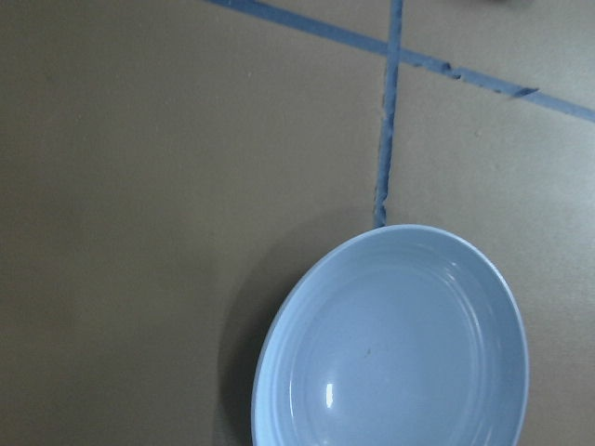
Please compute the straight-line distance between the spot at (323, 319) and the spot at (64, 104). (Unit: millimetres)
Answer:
~185 mm
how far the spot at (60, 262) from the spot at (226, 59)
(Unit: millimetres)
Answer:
My estimate is 144 mm.
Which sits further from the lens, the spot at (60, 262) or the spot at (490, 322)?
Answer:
The more distant is the spot at (490, 322).
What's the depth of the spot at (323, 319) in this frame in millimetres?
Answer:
Maybe 264 mm.
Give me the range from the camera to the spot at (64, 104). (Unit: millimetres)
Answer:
Estimated at 220 mm.
